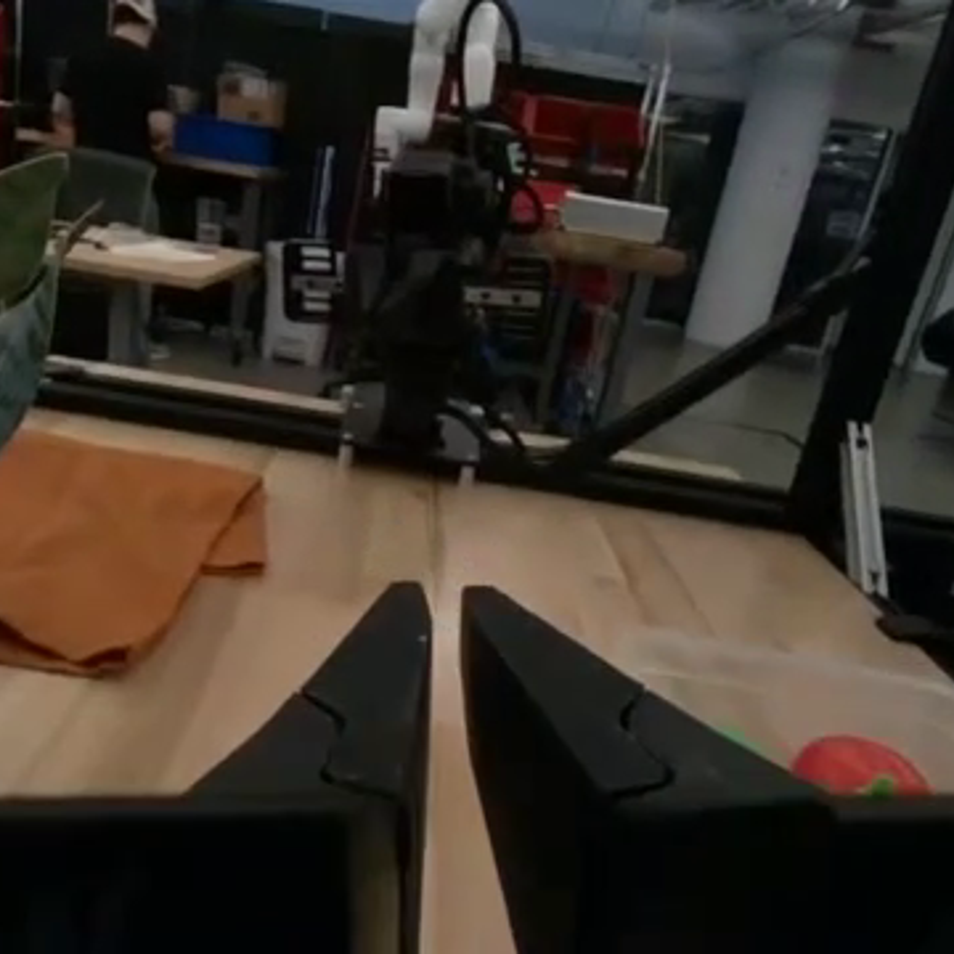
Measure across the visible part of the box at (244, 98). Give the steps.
True span ≈ 32.6 cm
Opposite edges: (218, 94), (283, 105)
Span in pixels = √((283 - 218)² + (105 - 94)²) = 66 px
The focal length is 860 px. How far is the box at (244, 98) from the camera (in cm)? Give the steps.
Depth = focal length × true span / span in pixels = 860 × 32.6 / 66 = 424.8 cm
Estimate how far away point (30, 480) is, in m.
0.580
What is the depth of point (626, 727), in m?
0.067
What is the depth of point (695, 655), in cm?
38.6
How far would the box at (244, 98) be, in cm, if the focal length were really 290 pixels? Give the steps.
Depth = focal length × true span / span in pixels = 290 × 32.6 / 66 = 143.2 cm
